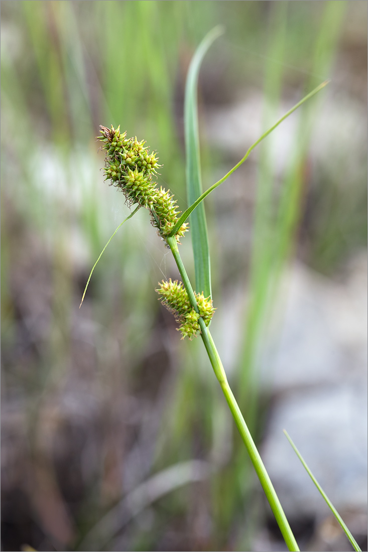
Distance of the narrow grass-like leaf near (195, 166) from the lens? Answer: around 132 millimetres
